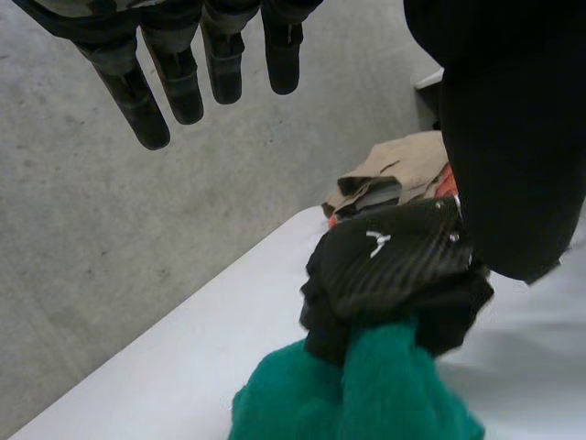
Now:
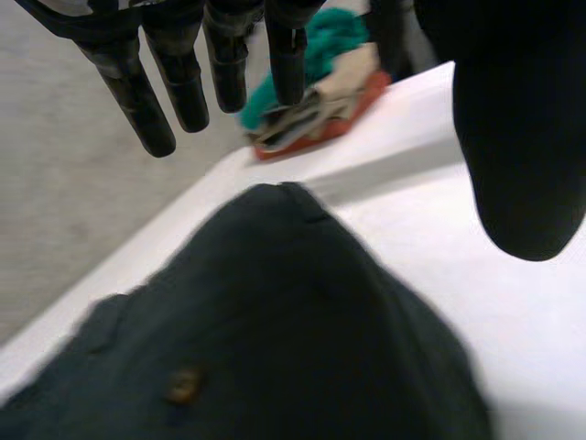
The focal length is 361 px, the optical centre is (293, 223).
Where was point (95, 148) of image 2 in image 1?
[188, 200]
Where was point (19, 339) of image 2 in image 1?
[105, 371]
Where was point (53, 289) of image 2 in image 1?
[136, 326]
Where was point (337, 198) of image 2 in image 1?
hidden
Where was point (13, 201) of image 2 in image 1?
[118, 244]
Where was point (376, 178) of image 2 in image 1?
hidden
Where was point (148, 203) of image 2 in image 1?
[224, 252]
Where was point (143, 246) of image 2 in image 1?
[219, 300]
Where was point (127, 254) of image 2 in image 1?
[204, 304]
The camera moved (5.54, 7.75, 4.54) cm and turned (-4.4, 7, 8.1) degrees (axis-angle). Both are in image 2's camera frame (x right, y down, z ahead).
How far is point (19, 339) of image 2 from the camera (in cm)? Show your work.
In image 1: (105, 371)
Lens distortion: small
Corrected for the turn = (105, 371) rotated by (4.4, -7, -8.1) degrees = (75, 377)
Shift in x = 75 - 19 = 56 px
Pixels from centre = 75 - 293 = -218 px
Depth = (focal length * move right - pixels from centre * move ahead) / shift = (361 * 5.54 - (-218) * 4.54) / 56 = (1999.94 - (-989.72)) / 56 = 2989.66 / 56 = 53.4 cm
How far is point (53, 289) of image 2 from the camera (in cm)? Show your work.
In image 1: (136, 326)
Lens distortion: small
Corrected for the turn = (136, 326) rotated by (4.4, -7, -8.1) degrees = (100, 327)
Shift in x = 100 - 53 = 47 px
Pixels from centre = 100 - 293 = -193 px
Depth = (focal length * move right - pixels from centre * move ahead) / shift = (361 * 5.54 - (-193) * 4.54) / 47 = (1999.94 - (-876.22)) / 47 = 2876.16 / 47 = 61.2 cm
